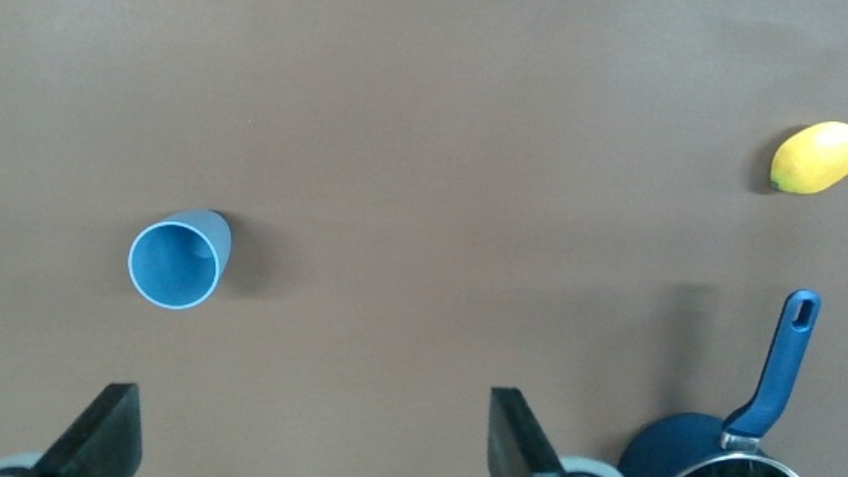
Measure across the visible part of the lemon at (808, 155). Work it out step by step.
True span: about 6.6 cm
Edges: (808, 126), (808, 194)
Span in the image = 194 - 126 = 68 px
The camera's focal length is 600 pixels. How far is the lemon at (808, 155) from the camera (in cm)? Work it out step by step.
Depth = focal length * true span / span in the image = 600 * 6.6 / 68 = 58.2 cm
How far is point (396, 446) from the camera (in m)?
0.66
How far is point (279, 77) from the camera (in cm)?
58.7
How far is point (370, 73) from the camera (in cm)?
58.7
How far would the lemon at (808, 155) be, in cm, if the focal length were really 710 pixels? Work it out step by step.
Depth = focal length * true span / span in the image = 710 * 6.6 / 68 = 68.9 cm
